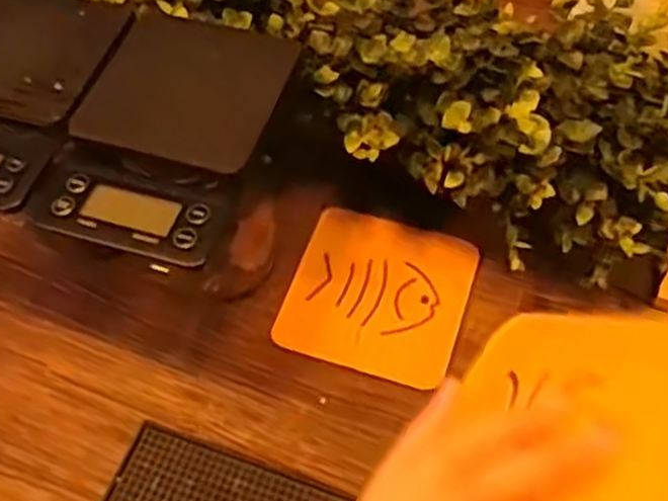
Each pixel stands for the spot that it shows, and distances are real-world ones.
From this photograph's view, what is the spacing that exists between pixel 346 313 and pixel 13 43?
334mm

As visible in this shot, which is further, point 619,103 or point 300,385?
point 300,385

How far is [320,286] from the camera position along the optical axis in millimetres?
679

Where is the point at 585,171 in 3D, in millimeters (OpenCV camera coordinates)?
(174, -55, 557)

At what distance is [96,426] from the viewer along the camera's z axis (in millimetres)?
632

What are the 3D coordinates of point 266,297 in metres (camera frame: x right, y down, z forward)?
(-0.057, 0.039, 0.674)

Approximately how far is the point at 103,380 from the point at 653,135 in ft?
1.500

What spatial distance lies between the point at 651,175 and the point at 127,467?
429 mm

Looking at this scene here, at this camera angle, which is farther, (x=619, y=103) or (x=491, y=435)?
(x=619, y=103)

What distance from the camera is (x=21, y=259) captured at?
2.338 ft

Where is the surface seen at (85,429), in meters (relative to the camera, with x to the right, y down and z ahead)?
(-0.196, 0.140, 0.632)

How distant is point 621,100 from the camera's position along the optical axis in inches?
22.18

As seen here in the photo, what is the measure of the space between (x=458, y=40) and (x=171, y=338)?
1.079 ft

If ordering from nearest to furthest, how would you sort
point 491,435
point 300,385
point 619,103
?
point 491,435, point 619,103, point 300,385

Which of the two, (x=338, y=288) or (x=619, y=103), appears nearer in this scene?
(x=619, y=103)

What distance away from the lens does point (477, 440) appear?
0.919ft

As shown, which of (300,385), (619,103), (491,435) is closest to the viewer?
(491,435)

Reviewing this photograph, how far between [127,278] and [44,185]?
0.178m

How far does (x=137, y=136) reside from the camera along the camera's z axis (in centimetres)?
52.4

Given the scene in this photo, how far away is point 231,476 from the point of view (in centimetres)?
59.7

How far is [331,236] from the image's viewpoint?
704 millimetres

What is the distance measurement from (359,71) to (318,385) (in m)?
0.249

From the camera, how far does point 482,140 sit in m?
0.583
